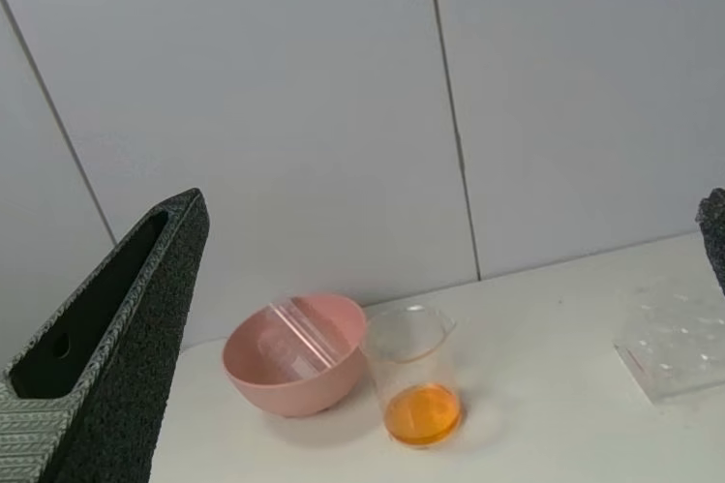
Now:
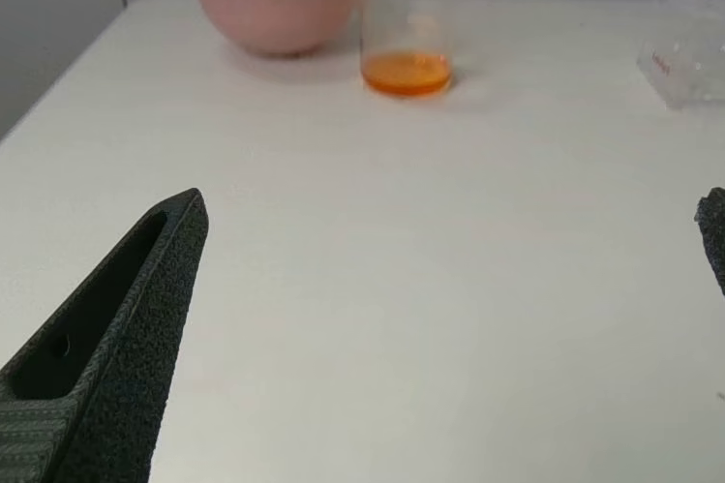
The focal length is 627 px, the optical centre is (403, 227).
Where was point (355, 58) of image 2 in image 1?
[375, 403]
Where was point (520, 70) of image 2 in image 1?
[517, 381]
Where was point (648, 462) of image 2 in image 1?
out of view
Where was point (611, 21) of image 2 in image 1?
[583, 295]
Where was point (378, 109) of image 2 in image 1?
[408, 464]
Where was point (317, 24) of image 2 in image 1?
[340, 387]
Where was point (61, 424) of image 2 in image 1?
on the gripper
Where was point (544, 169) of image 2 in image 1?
out of view
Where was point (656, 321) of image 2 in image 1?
out of view
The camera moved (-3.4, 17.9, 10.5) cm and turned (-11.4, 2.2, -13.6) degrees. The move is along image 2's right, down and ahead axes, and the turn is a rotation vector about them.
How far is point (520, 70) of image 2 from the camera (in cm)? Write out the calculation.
In image 1: (517, 381)
Lens distortion: small
Without the rotation = (517, 381) rotated by (11.4, -2.2, 13.6) degrees = (466, 273)
Disparity in y = 273 - 70 = 203 px
Pixels from centre = 273 - 227 = 46 px
Depth = (focal length * move down - pixels from centre * move ahead) / disparity = (627 * 17.9 - 46 * 10.5) / 203 = (11223.3 - 483) / 203 = 10740.3 / 203 = 52.9 cm
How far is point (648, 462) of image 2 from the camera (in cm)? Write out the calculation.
In image 1: out of view, so can't triangulate
Depth by eye: about 25.3 cm
